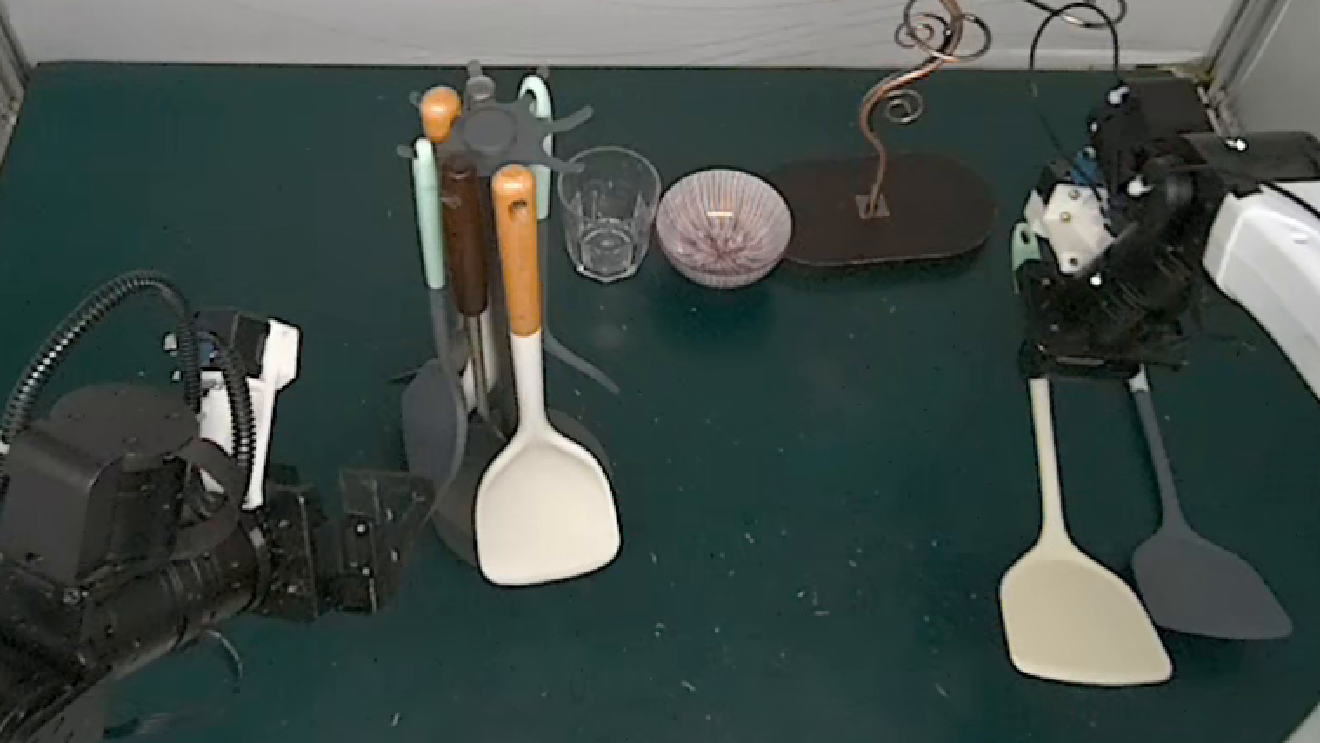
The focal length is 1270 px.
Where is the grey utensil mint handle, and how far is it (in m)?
(433, 390), 0.885 m
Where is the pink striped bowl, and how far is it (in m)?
(724, 227), 1.101 m
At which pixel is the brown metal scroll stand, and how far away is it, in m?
(873, 207), 1.111 m
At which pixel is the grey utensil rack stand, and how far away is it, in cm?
(498, 134), 64.8 cm
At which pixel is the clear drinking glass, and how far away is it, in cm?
(606, 192), 108.5 cm
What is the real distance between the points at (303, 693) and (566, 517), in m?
0.227
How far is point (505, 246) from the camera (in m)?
0.649
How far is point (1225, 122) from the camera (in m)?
1.277
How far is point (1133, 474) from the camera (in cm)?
98.1
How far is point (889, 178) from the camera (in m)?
1.081
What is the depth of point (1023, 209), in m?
0.884
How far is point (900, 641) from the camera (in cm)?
89.2
